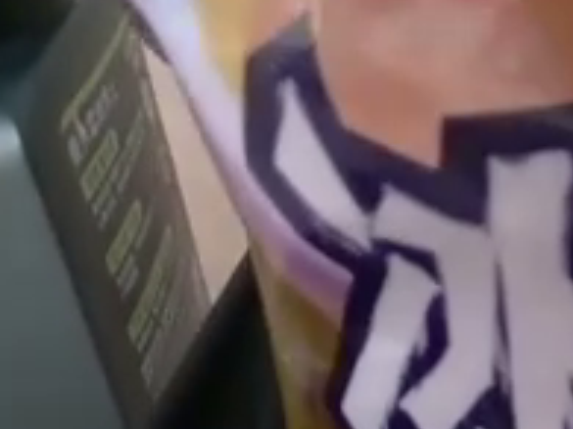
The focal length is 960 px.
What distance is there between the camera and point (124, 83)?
0.580ft

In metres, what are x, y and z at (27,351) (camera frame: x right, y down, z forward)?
(-0.038, 0.021, 0.158)

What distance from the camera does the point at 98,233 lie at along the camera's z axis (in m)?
0.160

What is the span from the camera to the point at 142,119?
18.3 centimetres

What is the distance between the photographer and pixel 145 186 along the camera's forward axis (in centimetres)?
18.1

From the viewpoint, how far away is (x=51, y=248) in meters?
0.149

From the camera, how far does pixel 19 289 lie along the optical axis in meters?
0.152

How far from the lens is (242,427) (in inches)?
3.71

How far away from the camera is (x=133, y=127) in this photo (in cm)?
17.8

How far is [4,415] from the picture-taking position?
16.5 cm
